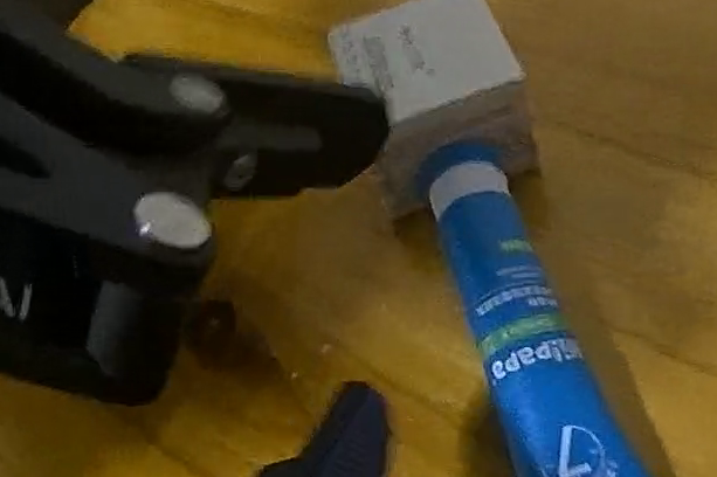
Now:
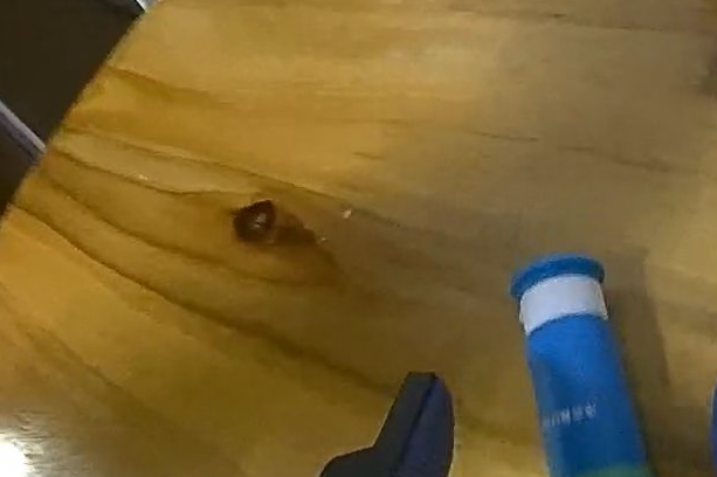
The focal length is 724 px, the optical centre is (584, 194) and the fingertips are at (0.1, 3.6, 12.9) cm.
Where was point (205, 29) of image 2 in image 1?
[165, 37]
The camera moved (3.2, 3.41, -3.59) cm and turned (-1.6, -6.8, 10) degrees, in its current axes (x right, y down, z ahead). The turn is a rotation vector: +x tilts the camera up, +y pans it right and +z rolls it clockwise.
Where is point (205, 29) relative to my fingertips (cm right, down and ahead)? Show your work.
In image 1: (165, 37)
Lens distortion: too large to triangulate
Estimated depth: about 28.0 cm
Right of the camera: about -16.6 cm
Down from the camera: about -7.2 cm
Offset = (right, down, depth) - fingertips = (-16.6, -7.2, 28.0) - (0.1, 3.6, 12.9) = (-16.7, -10.8, 15.1) cm
If I closed now, would that point be between the fingertips? no
